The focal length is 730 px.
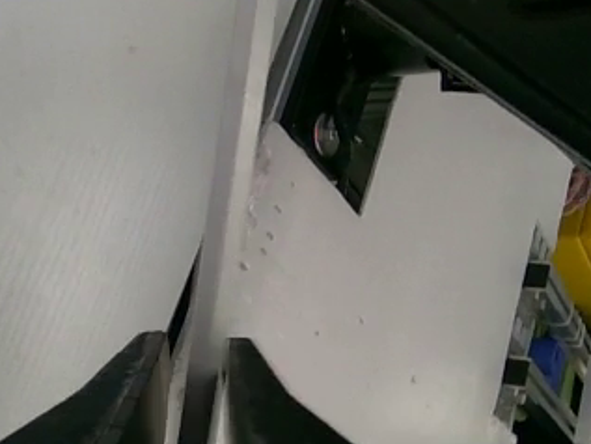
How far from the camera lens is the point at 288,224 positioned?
45.8 centimetres

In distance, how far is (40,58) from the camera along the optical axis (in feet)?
0.98

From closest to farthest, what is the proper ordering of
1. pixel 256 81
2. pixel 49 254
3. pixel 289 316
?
pixel 256 81
pixel 49 254
pixel 289 316

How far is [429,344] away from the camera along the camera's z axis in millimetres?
653

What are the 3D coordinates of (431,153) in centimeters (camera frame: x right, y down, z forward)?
(11.3, -5.7, 63.4)

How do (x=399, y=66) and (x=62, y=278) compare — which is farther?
(x=399, y=66)

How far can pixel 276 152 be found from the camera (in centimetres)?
44.4

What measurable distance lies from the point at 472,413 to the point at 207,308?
0.68m

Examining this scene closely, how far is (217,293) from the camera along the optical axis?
0.12m

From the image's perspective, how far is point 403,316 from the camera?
23.82 inches

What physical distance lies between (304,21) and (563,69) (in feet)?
1.22

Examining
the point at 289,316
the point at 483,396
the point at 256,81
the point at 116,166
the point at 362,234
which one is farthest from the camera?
the point at 483,396

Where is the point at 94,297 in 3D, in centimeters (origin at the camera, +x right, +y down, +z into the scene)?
(-9.3, 3.5, 32.9)

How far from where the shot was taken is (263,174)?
0.43 meters

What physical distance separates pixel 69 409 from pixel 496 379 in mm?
770

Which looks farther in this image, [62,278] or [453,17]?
[62,278]

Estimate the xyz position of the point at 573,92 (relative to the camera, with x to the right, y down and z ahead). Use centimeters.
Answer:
(3.7, -1.7, 10.3)

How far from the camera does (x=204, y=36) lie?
0.39 m

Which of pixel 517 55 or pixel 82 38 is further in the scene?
pixel 82 38

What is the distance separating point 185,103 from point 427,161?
301 mm

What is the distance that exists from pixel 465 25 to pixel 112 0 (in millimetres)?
266

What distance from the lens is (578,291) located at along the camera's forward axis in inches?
41.16

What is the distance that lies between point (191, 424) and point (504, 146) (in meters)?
0.71
